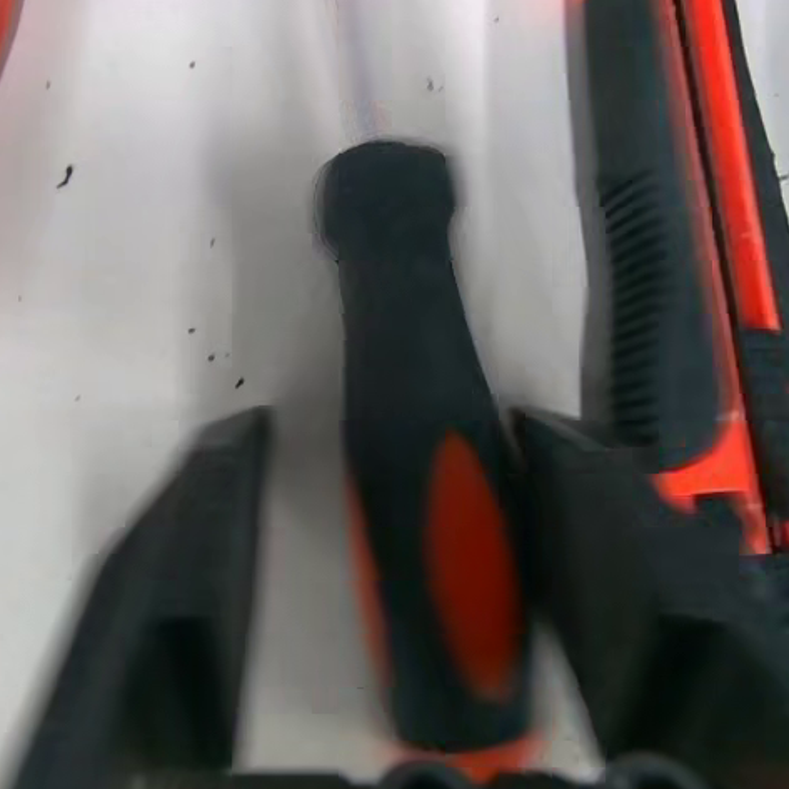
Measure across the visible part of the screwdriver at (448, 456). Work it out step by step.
Physical span ~ 2.3 cm
Opposite edges: (348, 468), (510, 450)
Span in the image = sqrt((510 - 348)**2 + (468 - 450)**2) = 163 px
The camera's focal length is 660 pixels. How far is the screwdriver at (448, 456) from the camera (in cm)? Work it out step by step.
Depth = focal length * physical span / span in the image = 660 * 2.3 / 163 = 9.3 cm
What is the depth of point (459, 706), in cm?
8.2
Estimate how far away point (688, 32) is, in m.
0.11
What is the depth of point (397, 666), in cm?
8.5
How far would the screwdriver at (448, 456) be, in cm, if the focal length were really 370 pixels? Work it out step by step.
Depth = focal length * physical span / span in the image = 370 * 2.3 / 163 = 5.2 cm
